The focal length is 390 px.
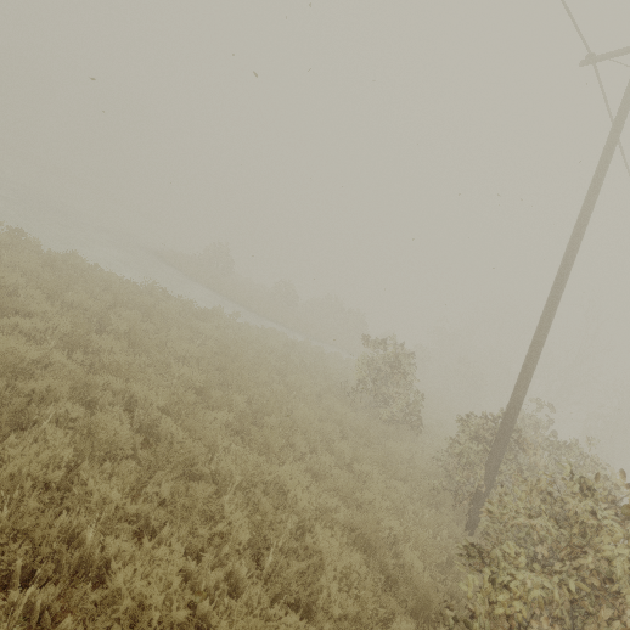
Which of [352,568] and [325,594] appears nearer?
[325,594]

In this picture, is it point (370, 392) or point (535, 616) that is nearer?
point (535, 616)

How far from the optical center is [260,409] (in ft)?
28.4

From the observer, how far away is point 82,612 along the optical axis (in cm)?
336

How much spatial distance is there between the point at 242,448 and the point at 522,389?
5.96 m

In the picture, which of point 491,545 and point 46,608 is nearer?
point 46,608

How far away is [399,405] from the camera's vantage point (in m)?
11.8

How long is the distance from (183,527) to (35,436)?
7.36 feet

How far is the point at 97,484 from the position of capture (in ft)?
13.5

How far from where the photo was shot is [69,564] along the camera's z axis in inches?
141

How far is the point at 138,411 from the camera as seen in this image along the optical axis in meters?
6.25

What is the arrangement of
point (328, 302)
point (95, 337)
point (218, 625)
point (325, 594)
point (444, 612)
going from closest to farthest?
point (218, 625), point (325, 594), point (444, 612), point (95, 337), point (328, 302)

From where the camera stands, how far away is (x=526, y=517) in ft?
16.0

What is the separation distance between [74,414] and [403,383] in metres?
9.91

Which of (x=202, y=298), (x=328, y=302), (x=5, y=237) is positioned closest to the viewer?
(x=5, y=237)

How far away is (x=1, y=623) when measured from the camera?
280 centimetres

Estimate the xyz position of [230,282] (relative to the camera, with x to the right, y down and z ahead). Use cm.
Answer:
(-609, -227, 2876)

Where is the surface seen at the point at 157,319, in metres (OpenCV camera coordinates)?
(-4.24, 0.15, 10.75)

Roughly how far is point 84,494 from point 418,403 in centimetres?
1040

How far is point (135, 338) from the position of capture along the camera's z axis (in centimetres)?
918
